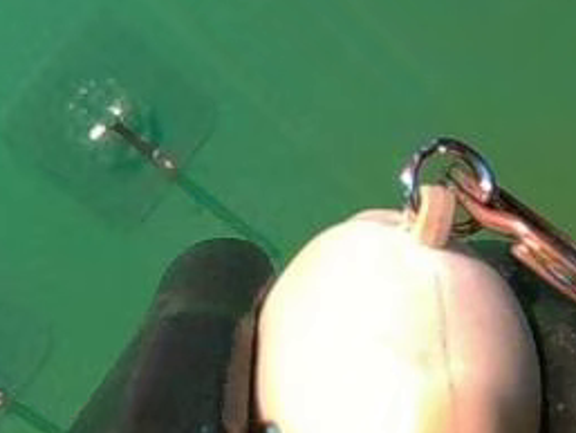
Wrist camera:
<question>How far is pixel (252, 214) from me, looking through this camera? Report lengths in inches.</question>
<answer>12.9 inches</answer>
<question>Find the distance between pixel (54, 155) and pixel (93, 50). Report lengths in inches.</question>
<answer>1.5 inches</answer>
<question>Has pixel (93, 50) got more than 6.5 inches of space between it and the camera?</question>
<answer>yes</answer>
